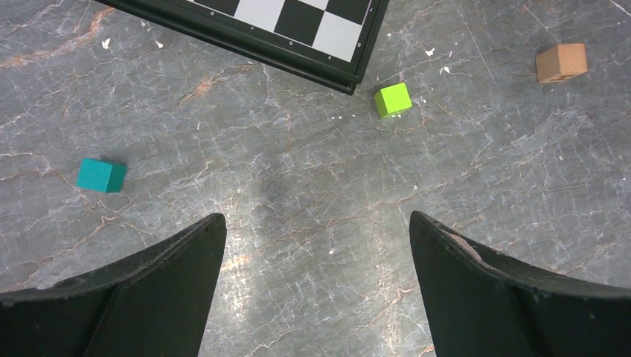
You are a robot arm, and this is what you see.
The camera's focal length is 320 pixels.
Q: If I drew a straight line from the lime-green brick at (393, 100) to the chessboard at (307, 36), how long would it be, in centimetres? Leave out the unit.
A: 9.6
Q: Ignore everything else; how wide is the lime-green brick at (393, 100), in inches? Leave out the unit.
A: 1.2
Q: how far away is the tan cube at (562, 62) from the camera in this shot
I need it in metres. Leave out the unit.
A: 0.316
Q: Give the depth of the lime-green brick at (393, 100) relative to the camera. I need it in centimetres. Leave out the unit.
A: 30.1
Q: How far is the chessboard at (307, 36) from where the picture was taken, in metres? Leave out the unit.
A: 0.279
